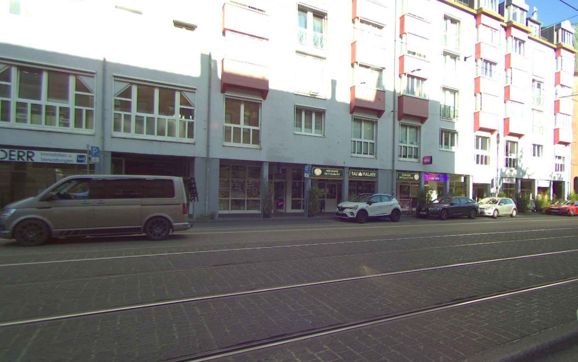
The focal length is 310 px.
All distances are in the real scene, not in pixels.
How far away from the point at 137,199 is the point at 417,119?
2038 cm

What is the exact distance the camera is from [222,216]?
53.5 ft

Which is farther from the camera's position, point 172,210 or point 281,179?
point 281,179

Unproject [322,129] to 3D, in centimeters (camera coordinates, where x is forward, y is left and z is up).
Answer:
(1957, -209, 305)

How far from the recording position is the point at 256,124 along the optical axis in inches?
698

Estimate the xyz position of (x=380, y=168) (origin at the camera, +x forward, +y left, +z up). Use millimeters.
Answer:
(21586, -6322, 818)

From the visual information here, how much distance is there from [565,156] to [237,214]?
1409 inches

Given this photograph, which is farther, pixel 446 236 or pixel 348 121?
pixel 348 121

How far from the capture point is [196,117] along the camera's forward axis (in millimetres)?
15968

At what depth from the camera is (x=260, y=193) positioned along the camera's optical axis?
17554 mm

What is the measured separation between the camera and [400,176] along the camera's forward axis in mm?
22437

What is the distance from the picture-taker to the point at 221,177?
64.2ft

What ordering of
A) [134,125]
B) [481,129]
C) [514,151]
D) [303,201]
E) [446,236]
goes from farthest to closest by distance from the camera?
1. [514,151]
2. [481,129]
3. [303,201]
4. [134,125]
5. [446,236]

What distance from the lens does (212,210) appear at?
1596cm

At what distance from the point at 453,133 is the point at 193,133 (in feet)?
66.8

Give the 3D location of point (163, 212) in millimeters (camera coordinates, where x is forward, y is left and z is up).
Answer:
(9332, 3757, -914)

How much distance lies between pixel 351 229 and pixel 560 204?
1050 inches

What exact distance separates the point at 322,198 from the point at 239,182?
21.0 feet

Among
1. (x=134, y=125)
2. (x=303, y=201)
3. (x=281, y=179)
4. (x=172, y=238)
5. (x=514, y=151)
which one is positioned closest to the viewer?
(x=172, y=238)

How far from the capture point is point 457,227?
44.2ft

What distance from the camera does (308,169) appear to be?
1890 centimetres

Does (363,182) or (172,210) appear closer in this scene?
(172,210)

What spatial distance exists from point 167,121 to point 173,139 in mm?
879
